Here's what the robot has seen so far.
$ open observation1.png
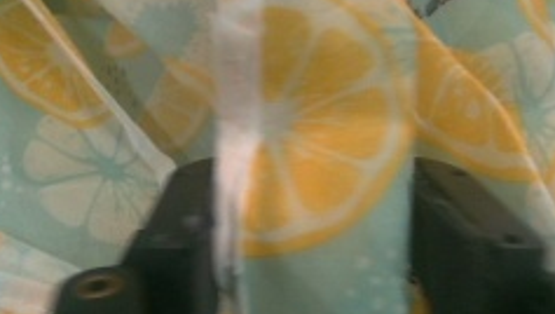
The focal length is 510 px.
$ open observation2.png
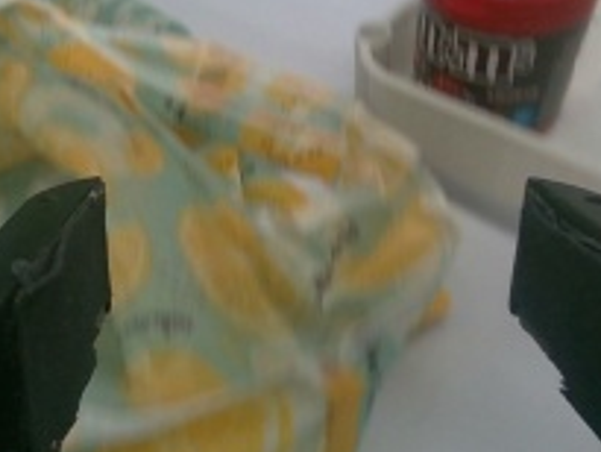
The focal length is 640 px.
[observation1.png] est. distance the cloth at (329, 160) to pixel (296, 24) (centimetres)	2.3
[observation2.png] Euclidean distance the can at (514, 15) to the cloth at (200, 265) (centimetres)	13.9
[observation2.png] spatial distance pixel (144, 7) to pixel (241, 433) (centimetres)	20.6
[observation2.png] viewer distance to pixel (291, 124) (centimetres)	23.6
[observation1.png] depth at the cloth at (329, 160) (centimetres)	8.3
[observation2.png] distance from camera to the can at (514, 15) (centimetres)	22.3
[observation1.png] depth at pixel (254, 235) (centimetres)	8.1
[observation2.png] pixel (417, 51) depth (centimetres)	25.8
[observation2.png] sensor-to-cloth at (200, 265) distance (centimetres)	18.9
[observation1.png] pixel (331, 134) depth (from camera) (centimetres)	8.5
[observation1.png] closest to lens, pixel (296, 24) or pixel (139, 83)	pixel (296, 24)
